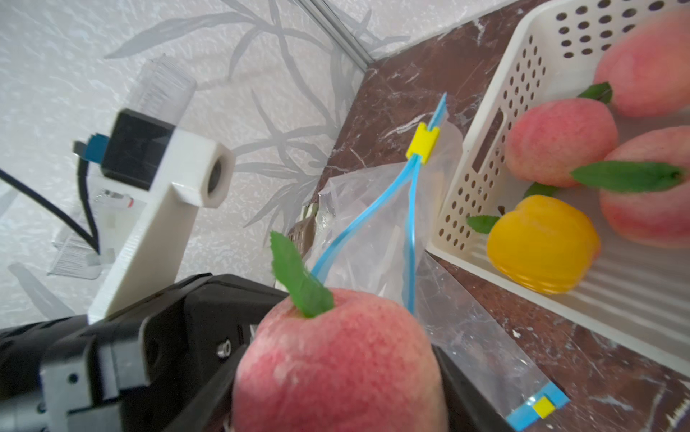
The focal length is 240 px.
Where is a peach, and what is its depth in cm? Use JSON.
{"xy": [339, 371], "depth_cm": 6.1}
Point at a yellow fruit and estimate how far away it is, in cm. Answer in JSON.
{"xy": [544, 243], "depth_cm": 18.8}
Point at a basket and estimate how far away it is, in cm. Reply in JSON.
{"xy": [544, 44], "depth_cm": 25.9}
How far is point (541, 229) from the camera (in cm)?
19.1
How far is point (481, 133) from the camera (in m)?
0.25
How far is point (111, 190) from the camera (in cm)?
10.7
